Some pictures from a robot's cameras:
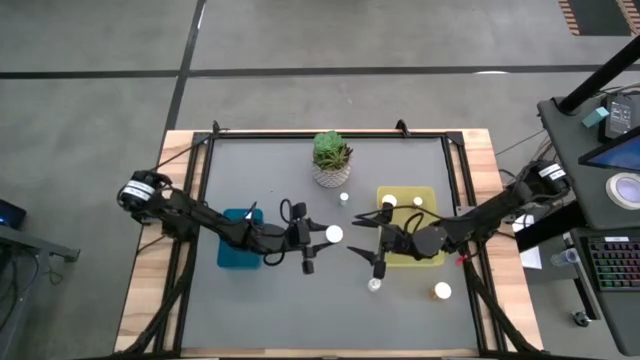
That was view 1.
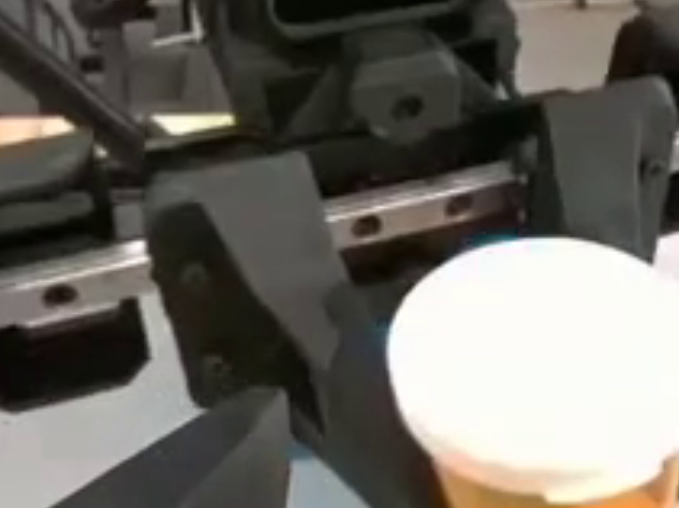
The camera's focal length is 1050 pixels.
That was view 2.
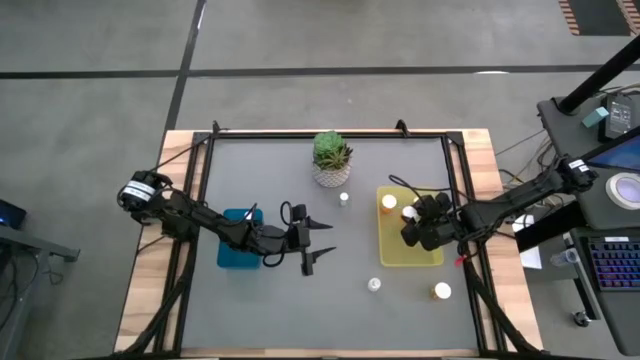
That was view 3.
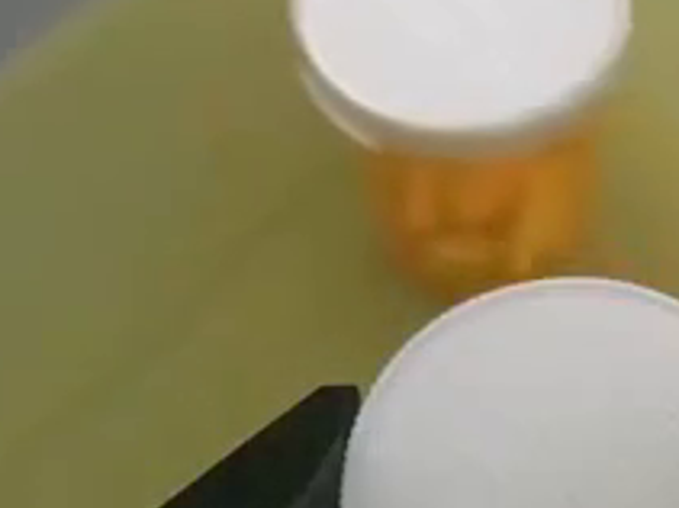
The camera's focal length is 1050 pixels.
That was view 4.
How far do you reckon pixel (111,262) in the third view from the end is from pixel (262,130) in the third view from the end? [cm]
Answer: 4.0 cm
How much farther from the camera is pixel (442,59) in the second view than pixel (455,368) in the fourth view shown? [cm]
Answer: 10.8 cm
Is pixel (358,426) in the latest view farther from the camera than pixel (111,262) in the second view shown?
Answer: no
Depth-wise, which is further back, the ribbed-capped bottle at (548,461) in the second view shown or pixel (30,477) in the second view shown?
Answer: pixel (30,477) in the second view shown
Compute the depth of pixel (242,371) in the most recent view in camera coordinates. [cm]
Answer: 19.4 cm
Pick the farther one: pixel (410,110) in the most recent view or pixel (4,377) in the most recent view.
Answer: pixel (4,377) in the most recent view
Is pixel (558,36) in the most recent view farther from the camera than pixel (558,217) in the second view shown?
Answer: no
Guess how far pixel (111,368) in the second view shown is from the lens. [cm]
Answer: 22.5 cm
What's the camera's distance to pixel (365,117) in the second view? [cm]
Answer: 20.7 cm
